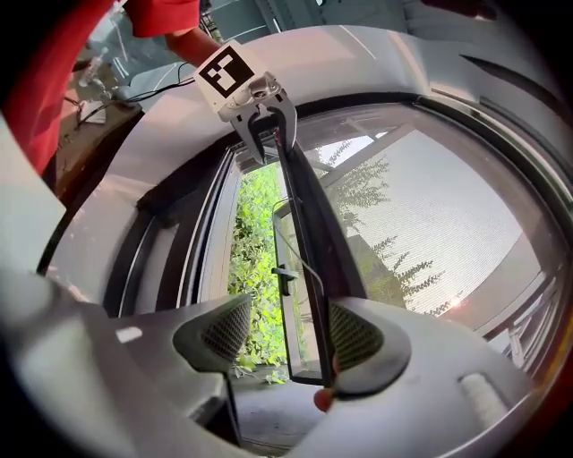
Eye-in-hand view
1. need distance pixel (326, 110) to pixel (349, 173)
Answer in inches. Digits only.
9.9
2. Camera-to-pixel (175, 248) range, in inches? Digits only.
8.6
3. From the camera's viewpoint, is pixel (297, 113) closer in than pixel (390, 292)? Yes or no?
No.
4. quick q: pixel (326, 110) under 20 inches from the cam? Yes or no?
Yes.
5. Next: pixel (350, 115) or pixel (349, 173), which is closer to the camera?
pixel (350, 115)
